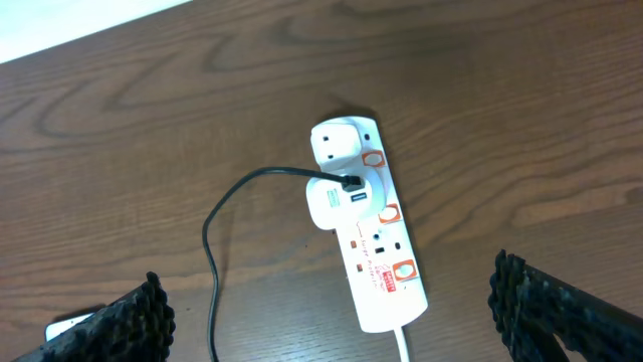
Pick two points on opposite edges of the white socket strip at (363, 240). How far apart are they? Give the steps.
Actual size ≈ 20.7 cm
Edge pixels: (329, 120), (390, 330)
Size in the image = sqrt((390 - 329)^2 + (330 - 120)^2) = 219 px
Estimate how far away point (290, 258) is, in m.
0.345
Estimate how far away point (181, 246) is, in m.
0.366
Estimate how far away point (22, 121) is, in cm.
42.5
